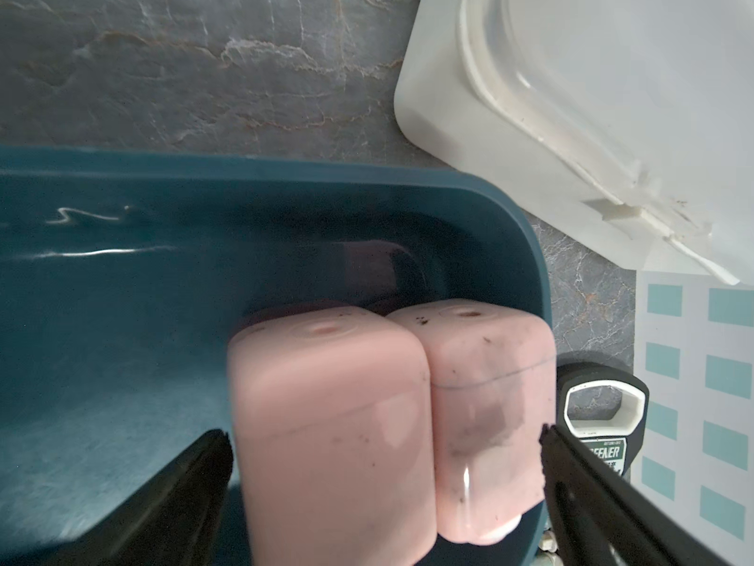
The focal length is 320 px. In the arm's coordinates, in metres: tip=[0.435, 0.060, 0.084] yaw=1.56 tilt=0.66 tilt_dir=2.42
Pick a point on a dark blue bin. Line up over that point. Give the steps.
Dark blue bin: at (108, 260)
Where the gripper would land: (384, 455)
Gap right in the image ≈ -0.083 m
Gap up in the image ≈ 0.055 m
Image right, in the arm's axes = (cos(yaw), sin(yaw)) = (cos(1.56), sin(1.56)) = (0.011, 1.000)
Image up, in the arm's axes = (-sin(yaw), cos(yaw)) = (-1.000, 0.011)
Move = gap right × image right + gap up × image up = -0.083 × (0.011, 1.000) + 0.055 × (-1.000, 0.011) = (-0.056, -0.082) m
Target = tip + move = (0.435, 0.060) + (-0.056, -0.082) = (0.379, -0.022) m
Distance to move = √((-0.056)² + (-0.082)²) = 0.099 m
Lined up before moving (within 0.02 m)? 0.099 ≥ 0.02, so no
